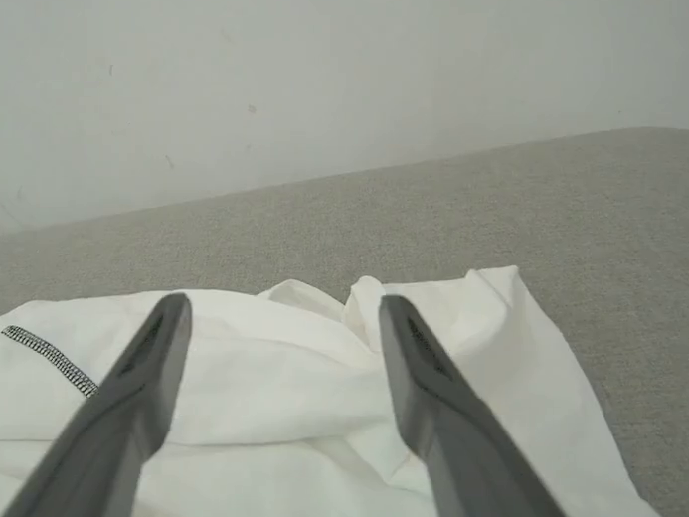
**Question:** Tell me how much more distant the spot at pixel 285,105 is than the spot at pixel 243,263. I need it in meters. Leave out the unit.
**Answer:** 0.230

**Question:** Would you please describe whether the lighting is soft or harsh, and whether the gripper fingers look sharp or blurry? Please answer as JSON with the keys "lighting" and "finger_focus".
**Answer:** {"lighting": "soft", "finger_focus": "blurry"}

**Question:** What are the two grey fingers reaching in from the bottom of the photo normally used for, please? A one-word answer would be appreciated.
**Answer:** Gripping

**Question:** How far into the scene is the garment @ 271,407, counting from the camera in meters? Leave out the unit.
**Answer:** 0.213

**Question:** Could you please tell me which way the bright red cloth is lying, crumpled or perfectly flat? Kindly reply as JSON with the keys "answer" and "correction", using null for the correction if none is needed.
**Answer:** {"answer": "crumpled", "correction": "The cloth is white, not bright red."}

